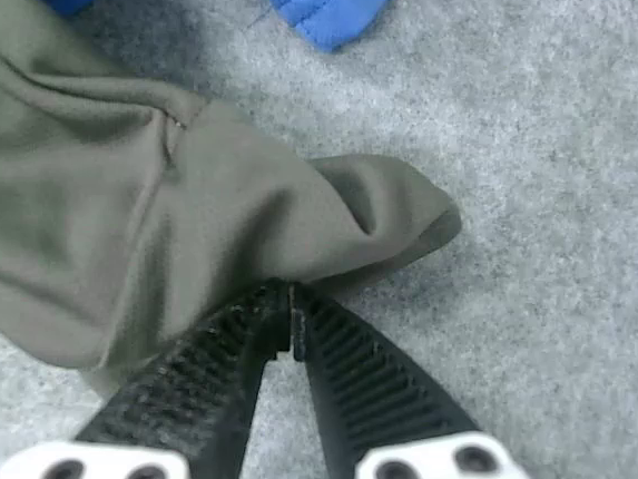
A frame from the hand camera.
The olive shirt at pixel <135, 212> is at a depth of 126 mm.
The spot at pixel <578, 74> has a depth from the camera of 147 mm.
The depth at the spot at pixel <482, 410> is 139 mm.
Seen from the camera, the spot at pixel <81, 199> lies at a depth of 127 mm.
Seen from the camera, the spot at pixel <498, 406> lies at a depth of 139 mm.
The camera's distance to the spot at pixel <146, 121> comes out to 128 mm.
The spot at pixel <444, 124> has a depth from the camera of 144 mm.
